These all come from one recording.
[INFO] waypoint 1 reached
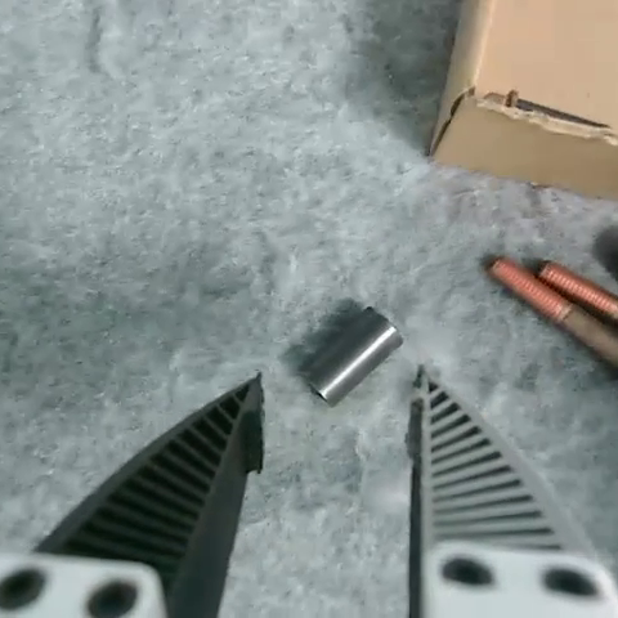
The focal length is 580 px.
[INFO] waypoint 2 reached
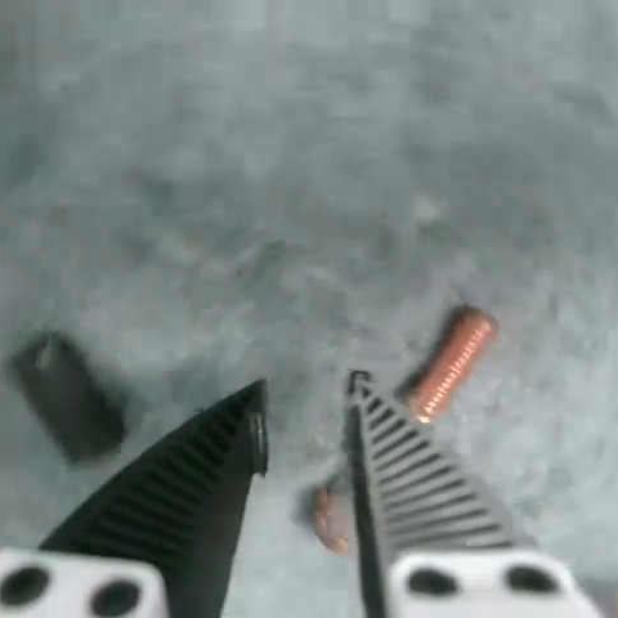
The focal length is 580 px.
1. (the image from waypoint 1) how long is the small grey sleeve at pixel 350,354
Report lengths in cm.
3.4
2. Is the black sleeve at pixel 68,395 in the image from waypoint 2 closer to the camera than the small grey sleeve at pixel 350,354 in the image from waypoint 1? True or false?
true
